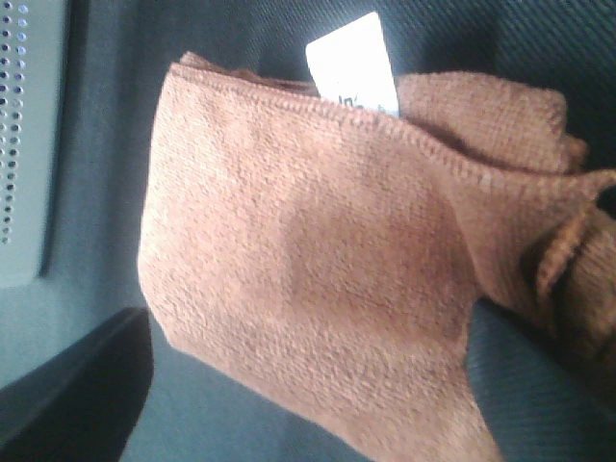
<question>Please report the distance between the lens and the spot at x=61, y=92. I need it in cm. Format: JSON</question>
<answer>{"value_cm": 43.2}</answer>
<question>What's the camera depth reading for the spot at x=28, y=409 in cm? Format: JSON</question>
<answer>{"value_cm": 7.4}</answer>
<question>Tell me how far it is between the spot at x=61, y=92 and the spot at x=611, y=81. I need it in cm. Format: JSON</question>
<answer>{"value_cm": 43.5}</answer>
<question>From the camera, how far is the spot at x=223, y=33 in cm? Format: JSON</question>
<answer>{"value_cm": 24.6}</answer>
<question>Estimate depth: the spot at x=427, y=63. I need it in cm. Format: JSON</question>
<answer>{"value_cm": 16.1}</answer>
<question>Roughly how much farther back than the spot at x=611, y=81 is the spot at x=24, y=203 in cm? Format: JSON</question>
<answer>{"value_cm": 32.6}</answer>
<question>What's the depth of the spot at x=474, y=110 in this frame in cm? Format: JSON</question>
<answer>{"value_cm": 12.1}</answer>
